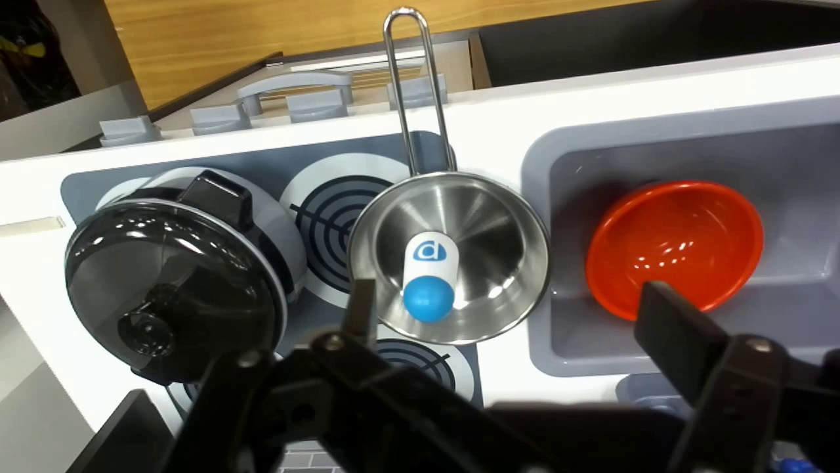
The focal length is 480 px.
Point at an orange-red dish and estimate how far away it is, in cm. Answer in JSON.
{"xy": [678, 237], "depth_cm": 34.9}
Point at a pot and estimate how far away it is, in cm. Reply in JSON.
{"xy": [185, 258], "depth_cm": 24.6}
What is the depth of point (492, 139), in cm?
27.2
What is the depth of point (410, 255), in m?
0.284
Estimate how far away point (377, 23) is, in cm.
72.8
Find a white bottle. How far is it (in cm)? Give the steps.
Location: (430, 273)
Opposite edges: (404, 275), (456, 278)
Apparent size = sqrt((456 - 404)^2 + (278 - 275)^2) = 52 px
Actual size ≈ 3.0 cm
Depth = focal length * actual size / apparent size = 480 * 3.0 / 52 = 27.7 cm
